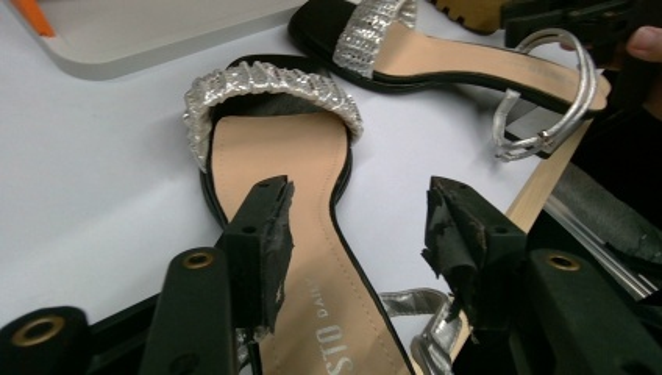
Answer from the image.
**the camera and the spot at x=483, y=257 more than 0.14 m apart? Answer in JSON.**
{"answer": false}

**Could you work out the distance between the spot at x=483, y=257 and the spot at x=523, y=274? Answer in meters. Answer in JSON.**
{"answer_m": 0.008}

**Judging from the image, how far is the spot at x=209, y=94 from the spot at x=47, y=110? Answer in meters. Answer in JSON.**
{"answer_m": 0.092}

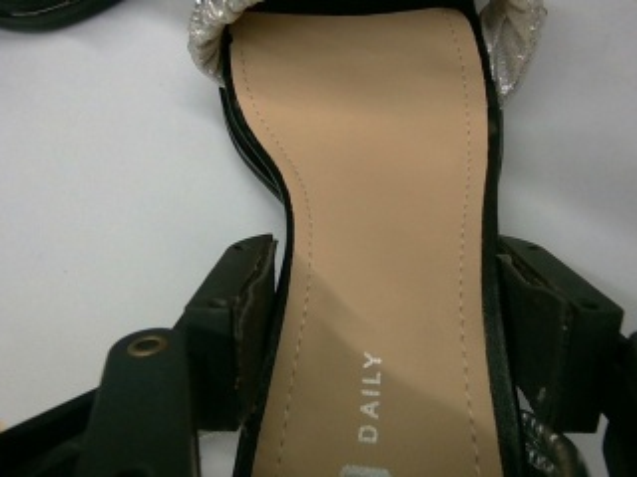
**the camera and the spot at x=313, y=277 more than 0.05 m apart? Answer in JSON.**
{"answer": true}

**Could you work out the distance between the spot at x=126, y=106 and the spot at x=482, y=231? Answer in meters. Answer in JSON.**
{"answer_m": 0.137}

**Judging from the image, how far is the spot at x=271, y=104 from the spot at x=538, y=370? Answer in meters. Answer in JSON.**
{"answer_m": 0.090}

